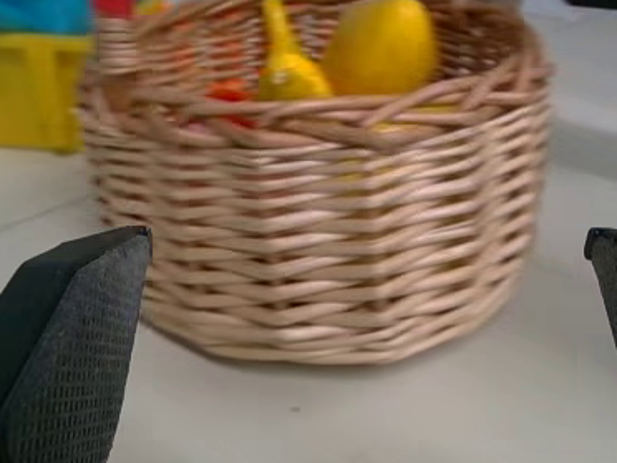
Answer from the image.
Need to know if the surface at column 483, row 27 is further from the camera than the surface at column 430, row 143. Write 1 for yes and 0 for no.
1
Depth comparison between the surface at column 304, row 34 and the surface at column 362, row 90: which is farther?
The surface at column 304, row 34 is further.
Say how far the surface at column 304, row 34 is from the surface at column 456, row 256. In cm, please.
Straight line: 18cm.
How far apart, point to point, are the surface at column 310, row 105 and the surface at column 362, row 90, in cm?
Just about 10cm.
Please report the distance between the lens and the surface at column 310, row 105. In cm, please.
It's roughly 21cm from the lens.
